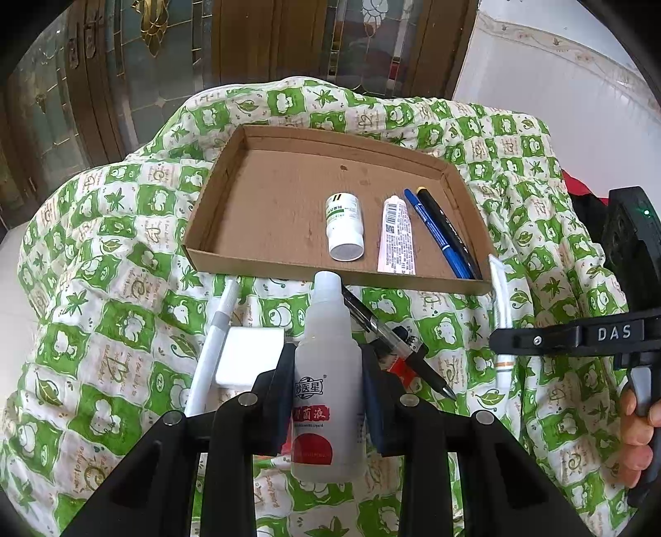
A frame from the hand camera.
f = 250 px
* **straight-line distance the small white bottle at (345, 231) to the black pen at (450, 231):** 13.9 cm
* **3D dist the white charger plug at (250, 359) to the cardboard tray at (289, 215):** 14.7 cm
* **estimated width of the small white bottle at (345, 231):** 3.3 cm
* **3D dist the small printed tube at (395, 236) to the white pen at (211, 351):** 19.6 cm
